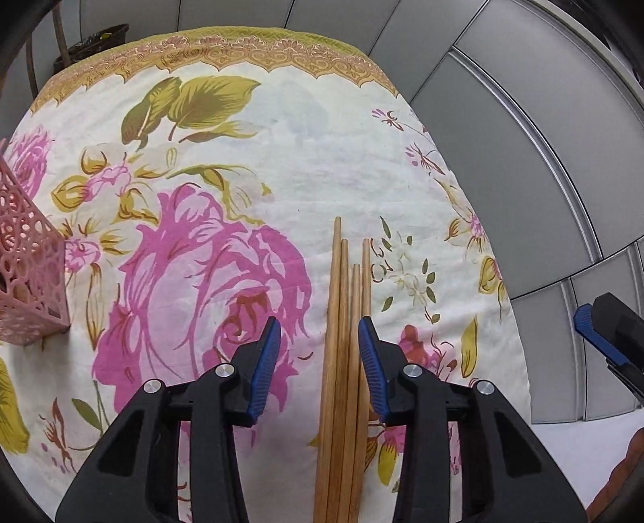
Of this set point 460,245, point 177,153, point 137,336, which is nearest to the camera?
point 137,336

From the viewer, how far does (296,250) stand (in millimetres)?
162

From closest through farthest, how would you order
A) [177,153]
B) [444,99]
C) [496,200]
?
[177,153] → [496,200] → [444,99]

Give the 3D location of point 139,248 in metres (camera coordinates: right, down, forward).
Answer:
(-0.117, -0.010, 0.127)

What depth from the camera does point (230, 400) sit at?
0.215 feet

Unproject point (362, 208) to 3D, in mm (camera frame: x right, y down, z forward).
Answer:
(32, -43, 192)

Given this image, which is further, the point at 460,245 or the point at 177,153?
the point at 460,245

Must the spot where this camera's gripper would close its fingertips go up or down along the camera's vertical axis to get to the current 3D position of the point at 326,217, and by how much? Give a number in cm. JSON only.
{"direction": "up", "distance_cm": 6.8}

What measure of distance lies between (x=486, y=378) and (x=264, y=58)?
17.31 inches

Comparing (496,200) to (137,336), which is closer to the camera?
(137,336)

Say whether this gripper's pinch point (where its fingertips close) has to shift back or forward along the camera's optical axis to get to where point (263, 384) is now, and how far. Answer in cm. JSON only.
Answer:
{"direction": "back", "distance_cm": 5.1}

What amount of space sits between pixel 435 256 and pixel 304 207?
11.7 centimetres

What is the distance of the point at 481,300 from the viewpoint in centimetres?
19.8

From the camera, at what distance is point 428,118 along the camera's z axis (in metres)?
0.681

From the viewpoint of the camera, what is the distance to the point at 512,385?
17.6 cm

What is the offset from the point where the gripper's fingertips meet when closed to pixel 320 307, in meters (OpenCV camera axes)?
(-0.001, -0.008, 0.021)

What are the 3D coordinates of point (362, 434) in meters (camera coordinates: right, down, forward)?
(0.024, 0.104, 0.124)

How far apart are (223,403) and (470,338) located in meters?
0.196

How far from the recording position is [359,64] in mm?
303

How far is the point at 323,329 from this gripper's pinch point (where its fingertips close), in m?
0.017

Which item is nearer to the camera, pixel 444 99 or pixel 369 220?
pixel 369 220

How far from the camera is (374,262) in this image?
0.177 meters

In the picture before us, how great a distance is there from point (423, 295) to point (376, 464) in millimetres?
130

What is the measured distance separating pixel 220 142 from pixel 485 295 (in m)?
0.275

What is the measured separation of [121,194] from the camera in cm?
13.2

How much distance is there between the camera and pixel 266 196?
6.67 inches

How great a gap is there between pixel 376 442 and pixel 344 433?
27mm
